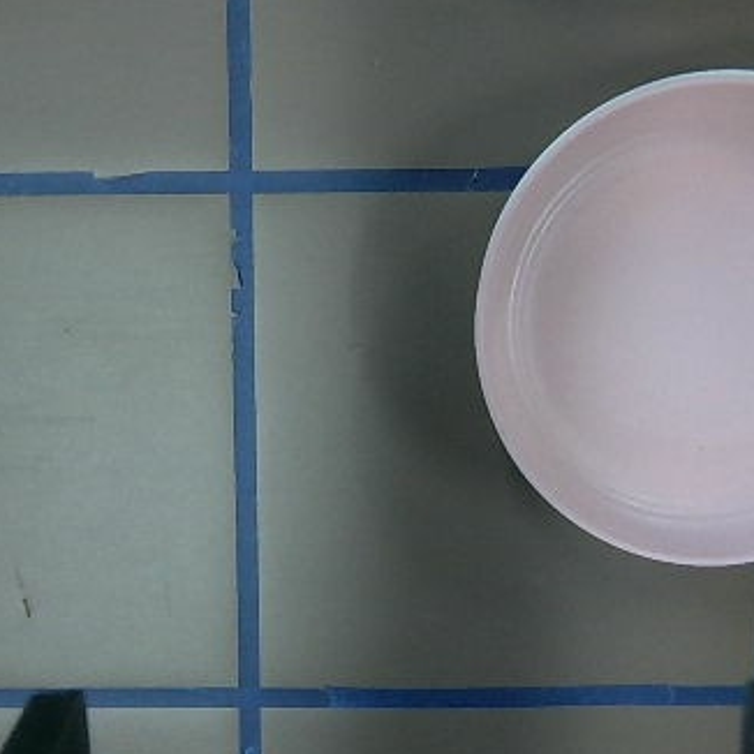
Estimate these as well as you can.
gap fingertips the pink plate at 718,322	35.3 centimeters
